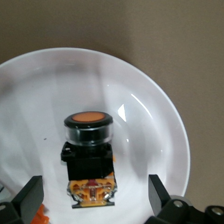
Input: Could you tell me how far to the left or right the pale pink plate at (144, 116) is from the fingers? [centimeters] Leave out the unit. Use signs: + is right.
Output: 4.0
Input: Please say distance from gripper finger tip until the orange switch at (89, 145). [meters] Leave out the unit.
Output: 0.056
